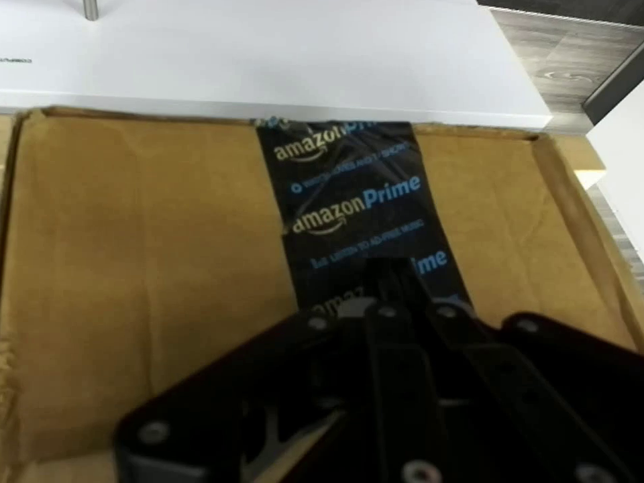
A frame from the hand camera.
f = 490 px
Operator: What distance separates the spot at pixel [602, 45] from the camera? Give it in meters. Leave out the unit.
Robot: 1.556
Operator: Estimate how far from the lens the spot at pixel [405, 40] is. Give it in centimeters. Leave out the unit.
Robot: 39.6
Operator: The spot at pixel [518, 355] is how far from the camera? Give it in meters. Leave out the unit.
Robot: 0.103
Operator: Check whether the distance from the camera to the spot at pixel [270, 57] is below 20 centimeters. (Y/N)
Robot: N.
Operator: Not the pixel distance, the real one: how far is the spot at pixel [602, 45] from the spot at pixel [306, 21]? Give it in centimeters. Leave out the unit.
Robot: 152.8
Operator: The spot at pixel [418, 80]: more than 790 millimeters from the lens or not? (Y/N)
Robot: N.
